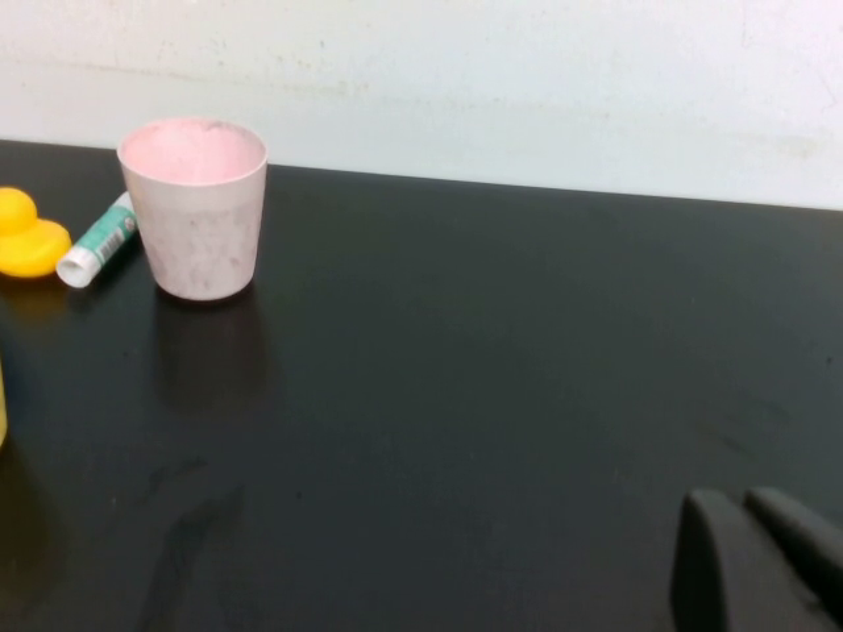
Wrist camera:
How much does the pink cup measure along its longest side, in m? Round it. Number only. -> 0.11
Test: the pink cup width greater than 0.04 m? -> yes
